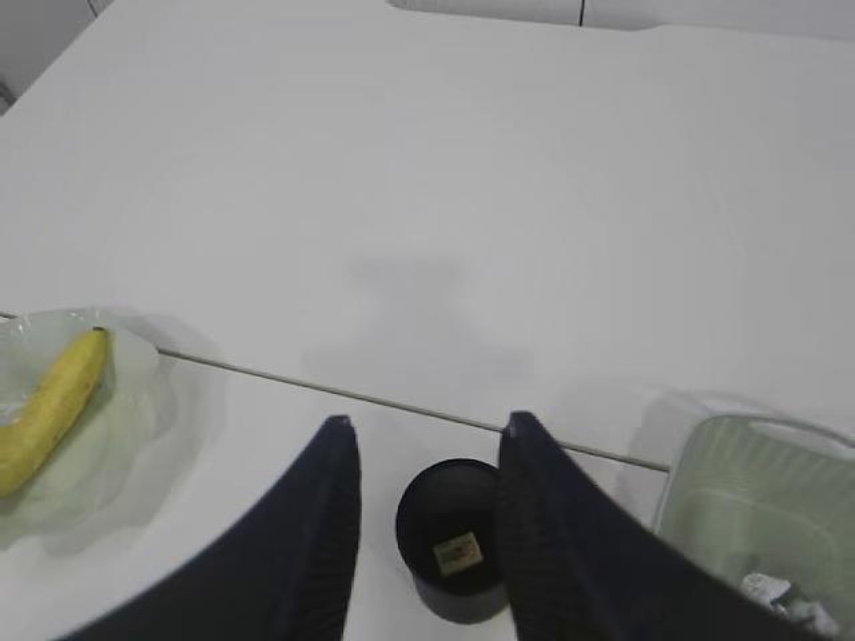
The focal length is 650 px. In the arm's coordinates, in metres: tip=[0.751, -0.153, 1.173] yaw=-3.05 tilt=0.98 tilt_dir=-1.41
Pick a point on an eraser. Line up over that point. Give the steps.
Eraser: pixel (457, 550)
Spot straight below the gripper: (467, 627)
Error right in the image ≈ -0.006 m
Error up in the image ≈ 0.049 m
Image right, in the arm's axes = (cos(yaw), sin(yaw)) = (cos(-3.05), sin(-3.05)) = (-0.996, -0.091)
Image up, in the arm's axes = (-sin(yaw), cos(yaw)) = (0.091, -0.996)
Move = error right × image right + error up × image up = -0.006 × (-0.996, -0.091) + 0.049 × (0.091, -0.996) = (0.010, -0.048) m
New position = tip + move = (0.751, -0.153) + (0.010, -0.048) = (0.761, -0.201) m
Distance to move = √(0.010² + (-0.048)²) = 0.049 m
Lined up to begin with (within 0.02 m)? 0.049 ≥ 0.02, so no
